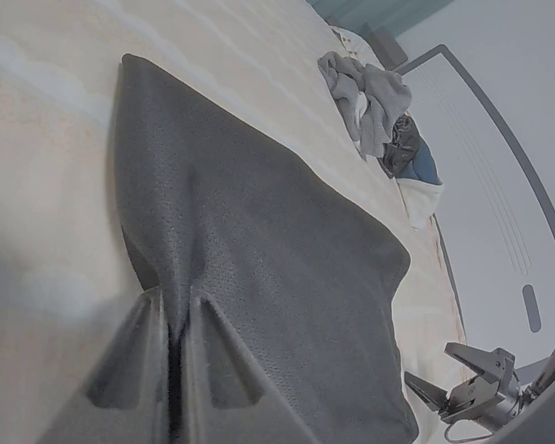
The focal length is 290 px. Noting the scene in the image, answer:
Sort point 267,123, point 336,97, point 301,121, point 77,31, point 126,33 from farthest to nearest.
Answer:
point 336,97
point 301,121
point 267,123
point 126,33
point 77,31

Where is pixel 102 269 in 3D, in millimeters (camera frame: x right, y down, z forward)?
(-57, 19, 89)

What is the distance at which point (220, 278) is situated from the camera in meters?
0.12

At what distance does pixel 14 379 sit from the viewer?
5.6 centimetres

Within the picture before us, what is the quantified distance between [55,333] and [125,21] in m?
0.16

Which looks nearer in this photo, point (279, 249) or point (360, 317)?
point (279, 249)

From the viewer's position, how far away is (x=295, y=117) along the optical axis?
294 millimetres

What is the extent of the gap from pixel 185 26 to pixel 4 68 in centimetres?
14.9

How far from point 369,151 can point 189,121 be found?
0.41 m

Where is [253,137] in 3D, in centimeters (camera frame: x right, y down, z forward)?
(-1.3, -4.9, 17.1)

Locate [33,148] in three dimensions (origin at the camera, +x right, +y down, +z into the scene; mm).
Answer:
(-80, -21, 73)

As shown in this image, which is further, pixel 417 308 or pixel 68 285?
pixel 417 308

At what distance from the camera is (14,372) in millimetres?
57

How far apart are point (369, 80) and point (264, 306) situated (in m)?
0.51

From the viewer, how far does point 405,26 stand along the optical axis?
1.52 m

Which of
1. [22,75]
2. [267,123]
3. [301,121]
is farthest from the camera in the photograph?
[301,121]

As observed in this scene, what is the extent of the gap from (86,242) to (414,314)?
507 millimetres

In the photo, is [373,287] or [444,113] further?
[444,113]

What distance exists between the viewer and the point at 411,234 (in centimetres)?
68.1

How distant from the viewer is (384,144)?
63.2 cm

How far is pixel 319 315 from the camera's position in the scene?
189 millimetres

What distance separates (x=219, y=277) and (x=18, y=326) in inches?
3.09

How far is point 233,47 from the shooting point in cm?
23.2
